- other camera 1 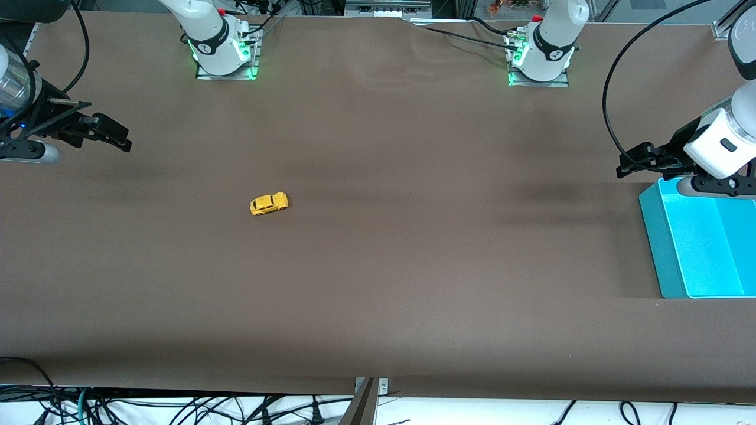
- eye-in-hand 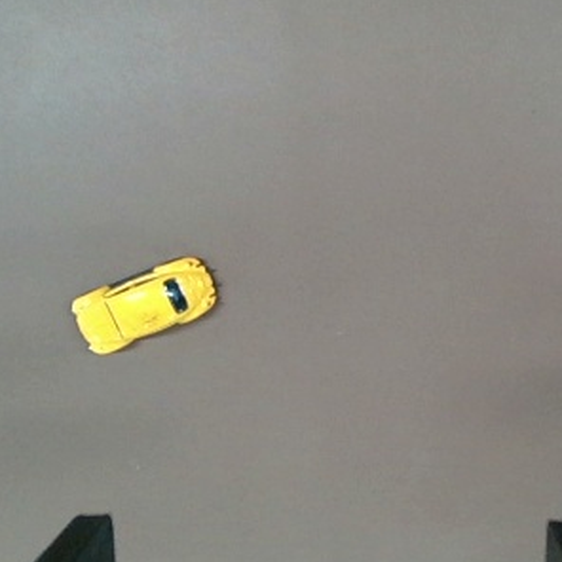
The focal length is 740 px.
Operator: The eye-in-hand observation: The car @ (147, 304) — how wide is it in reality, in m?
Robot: 0.044 m
